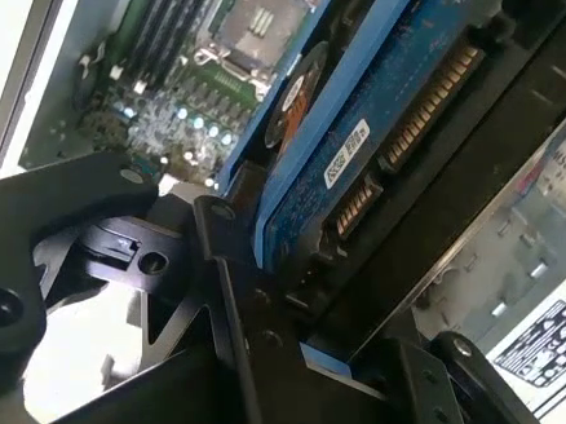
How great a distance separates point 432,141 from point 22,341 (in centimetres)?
7.3

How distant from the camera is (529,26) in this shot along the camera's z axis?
0.084 m

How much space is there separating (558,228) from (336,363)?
302 millimetres

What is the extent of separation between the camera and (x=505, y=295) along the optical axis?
0.367m

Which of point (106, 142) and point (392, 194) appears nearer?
point (392, 194)

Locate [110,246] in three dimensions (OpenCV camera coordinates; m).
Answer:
(-0.035, 0.007, 0.102)

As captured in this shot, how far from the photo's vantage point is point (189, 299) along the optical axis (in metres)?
0.100

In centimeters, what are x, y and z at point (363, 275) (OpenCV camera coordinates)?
(1.6, 1.3, 10.4)

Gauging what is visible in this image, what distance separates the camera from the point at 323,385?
9.2cm

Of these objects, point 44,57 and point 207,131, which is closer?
point 44,57

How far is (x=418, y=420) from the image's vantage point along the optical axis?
84 millimetres

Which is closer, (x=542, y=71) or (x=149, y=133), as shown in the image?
(x=542, y=71)

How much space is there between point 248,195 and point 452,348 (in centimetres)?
6.9

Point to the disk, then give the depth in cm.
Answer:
[379,119], 10.3 cm

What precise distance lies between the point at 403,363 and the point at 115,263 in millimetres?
61

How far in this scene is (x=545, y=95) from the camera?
8.5 cm

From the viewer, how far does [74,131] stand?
0.400 meters

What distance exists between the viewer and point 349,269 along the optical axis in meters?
0.104
